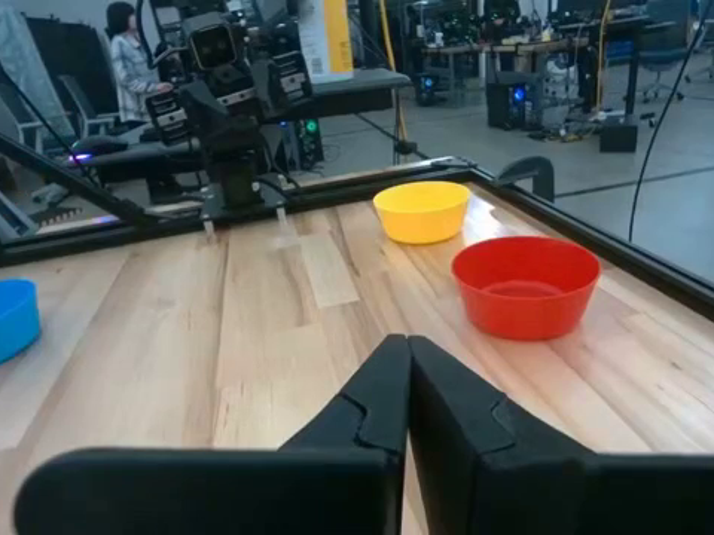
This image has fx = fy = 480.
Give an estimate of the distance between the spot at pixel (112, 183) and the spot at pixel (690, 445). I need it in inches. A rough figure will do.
45 inches
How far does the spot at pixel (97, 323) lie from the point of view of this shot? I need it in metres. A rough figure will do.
0.50 metres
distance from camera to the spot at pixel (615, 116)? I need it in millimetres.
3879 millimetres
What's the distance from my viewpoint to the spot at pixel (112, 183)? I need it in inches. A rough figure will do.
43 inches
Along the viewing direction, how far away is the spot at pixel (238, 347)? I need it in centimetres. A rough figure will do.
43 centimetres
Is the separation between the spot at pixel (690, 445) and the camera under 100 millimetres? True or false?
false
